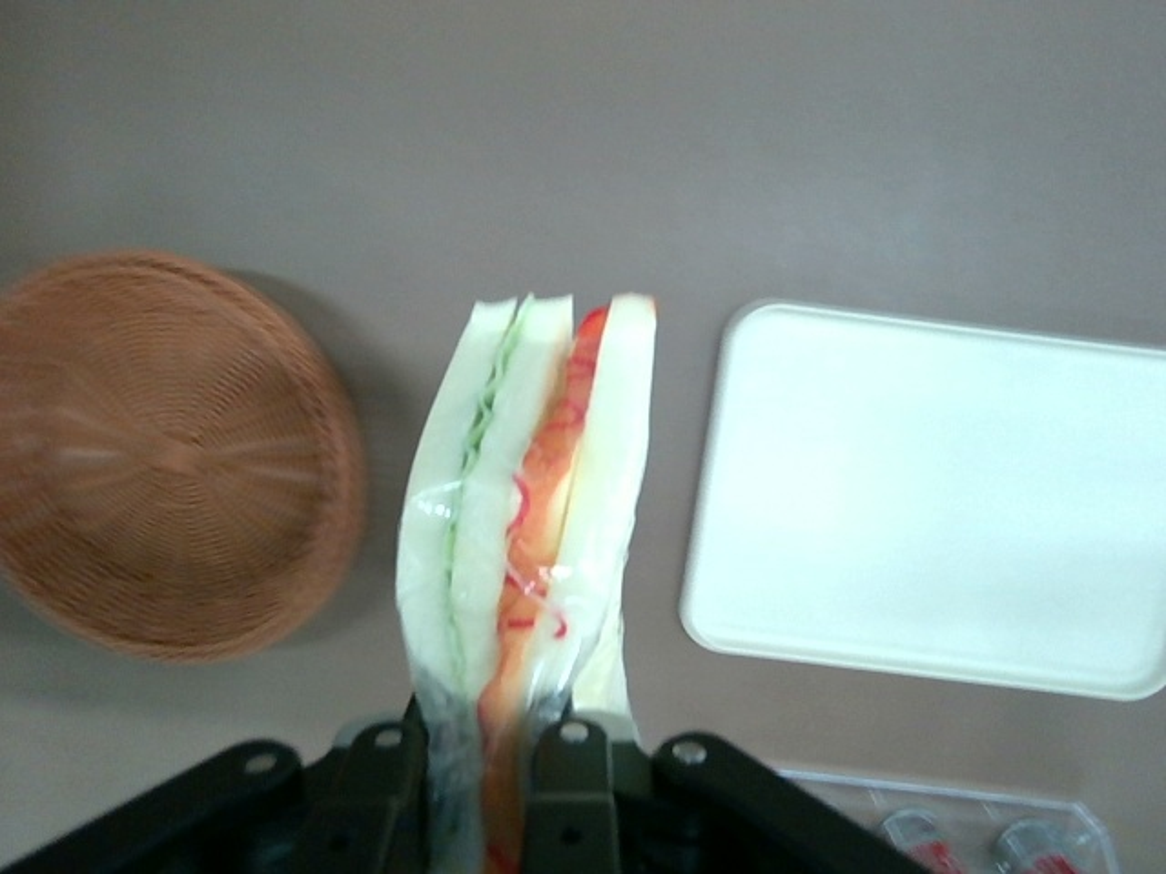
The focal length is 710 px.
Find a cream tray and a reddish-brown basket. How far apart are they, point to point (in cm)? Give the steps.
Cream tray: pixel (930, 494), depth ≈ 51.5 cm
Reddish-brown basket: pixel (157, 456), depth ≈ 52.3 cm
Offset across the image ≈ 57.1 cm
Depth offset = 52.3 - 51.5 = 0.8 cm
Distance = sqrt(offset across the image^2 + depth offset^2) = sqrt(57.1^2 + 0.8^2) = 57.1 cm
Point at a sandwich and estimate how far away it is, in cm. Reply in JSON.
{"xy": [527, 527], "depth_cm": 13.6}
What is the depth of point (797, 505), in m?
0.522
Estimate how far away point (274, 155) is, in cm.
48.9
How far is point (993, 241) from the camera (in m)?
0.479
